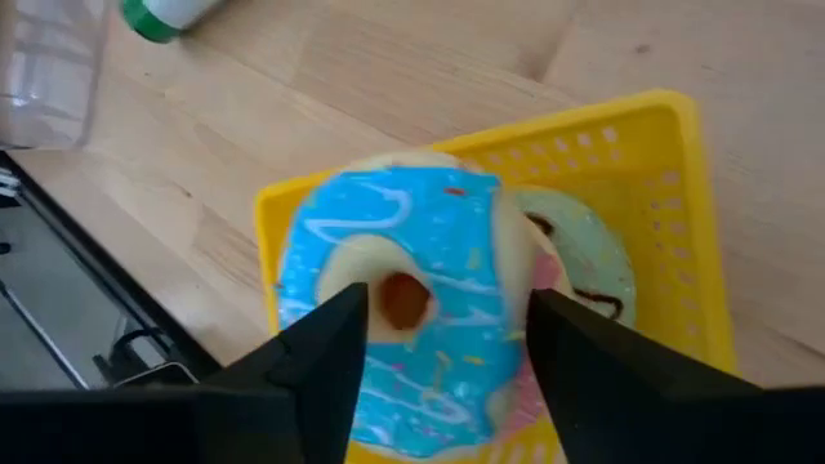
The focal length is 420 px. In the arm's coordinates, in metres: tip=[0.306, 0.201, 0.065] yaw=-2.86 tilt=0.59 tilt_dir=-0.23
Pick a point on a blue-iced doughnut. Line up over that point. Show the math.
Blue-iced doughnut: pixel (392, 316)
Going straight down, the gripper lands at: (451, 301)
Offset right in the image ≈ -0.011 m
Offset up in the image ≈ -0.003 m
Image right, in the arm's axes = (cos(yaw), sin(yaw)) = (cos(-2.86), sin(-2.86)) = (-0.961, -0.278)
Image up, in the arm's axes = (-sin(yaw), cos(yaw)) = (0.278, -0.961)
Move = offset right × image right + offset up × image up = -0.011 × (-0.961, -0.278) + (-0.003) × (0.278, -0.961) = (0.010, 0.006) m
Target = tip + move = (0.306, 0.201) + (0.010, 0.006) = (0.316, 0.207) m
Distance to move = √(0.010² + 0.006²) = 0.012 m
Already lined up (within 0.02 m)? 0.012 < 0.02, so yes
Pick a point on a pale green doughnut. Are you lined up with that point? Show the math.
Pale green doughnut: pixel (576, 263)
Going straight down, the gripper lands at: (451, 301)
Offset right in the image ≈ 0.024 m
Offset up in the image ≈ 0.006 m
Image right, in the arm's axes = (cos(yaw), sin(yaw)) = (cos(-2.86), sin(-2.86)) = (-0.961, -0.278)
Image up, in the arm's axes = (-sin(yaw), cos(yaw)) = (0.278, -0.961)
Move = offset right × image right + offset up × image up = 0.024 × (-0.961, -0.278) + 0.006 × (0.278, -0.961) = (-0.021, -0.012) m
Target = tip + move = (0.306, 0.201) + (-0.021, -0.012) = (0.285, 0.189) m
Distance to move = √((-0.021)² + (-0.012)²) = 0.024 m
Lined up (within 0.02 m)? 0.024 ≥ 0.02, so no
